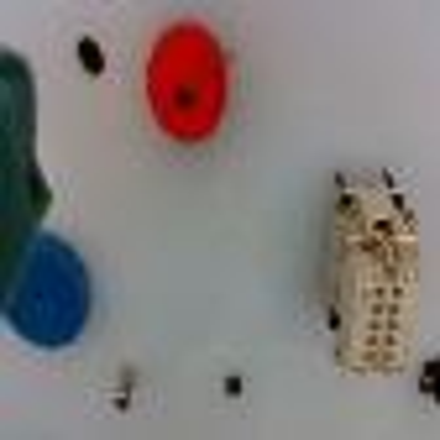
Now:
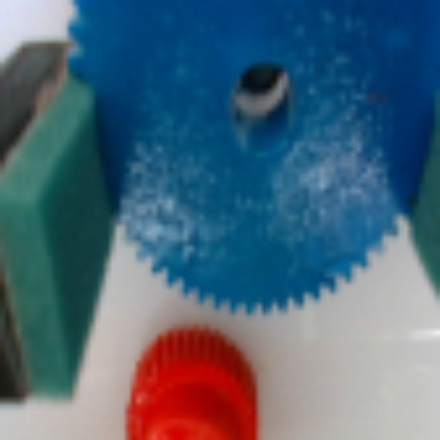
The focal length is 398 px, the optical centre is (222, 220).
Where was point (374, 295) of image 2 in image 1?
out of view
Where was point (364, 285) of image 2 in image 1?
out of view
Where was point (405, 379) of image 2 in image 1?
out of view
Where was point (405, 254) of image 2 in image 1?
out of view
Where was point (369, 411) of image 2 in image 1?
out of view
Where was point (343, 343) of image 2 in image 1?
out of view
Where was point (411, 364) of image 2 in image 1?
out of view
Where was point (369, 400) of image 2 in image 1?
out of view
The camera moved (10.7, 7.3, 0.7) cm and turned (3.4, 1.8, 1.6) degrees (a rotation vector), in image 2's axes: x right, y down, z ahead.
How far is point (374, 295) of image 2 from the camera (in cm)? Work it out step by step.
In image 1: out of view, so can't triangulate
Depth ≈ 27.5 cm
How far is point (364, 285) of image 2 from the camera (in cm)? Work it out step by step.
In image 1: out of view, so can't triangulate
Depth ≈ 27.1 cm
